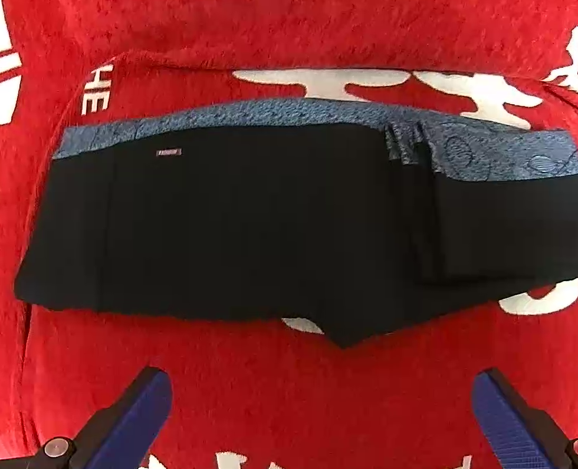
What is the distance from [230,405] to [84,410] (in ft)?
0.477

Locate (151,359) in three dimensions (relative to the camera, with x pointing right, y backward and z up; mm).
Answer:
(-119, -288, -104)

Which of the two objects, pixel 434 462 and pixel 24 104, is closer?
pixel 434 462

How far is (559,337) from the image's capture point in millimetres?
295

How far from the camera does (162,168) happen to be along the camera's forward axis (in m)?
0.297

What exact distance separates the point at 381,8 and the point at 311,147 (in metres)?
0.162

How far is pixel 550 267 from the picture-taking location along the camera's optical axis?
11.02 inches

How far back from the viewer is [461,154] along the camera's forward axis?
0.298m

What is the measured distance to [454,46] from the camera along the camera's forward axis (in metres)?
0.323

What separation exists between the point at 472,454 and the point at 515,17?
444mm

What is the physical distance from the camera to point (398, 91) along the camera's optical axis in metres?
0.370

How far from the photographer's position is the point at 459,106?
1.222 ft

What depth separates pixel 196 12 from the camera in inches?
12.58

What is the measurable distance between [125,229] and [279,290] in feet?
0.454

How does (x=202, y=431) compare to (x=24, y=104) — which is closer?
(x=202, y=431)

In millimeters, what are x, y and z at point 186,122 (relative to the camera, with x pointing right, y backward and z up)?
(-90, -304, 99)
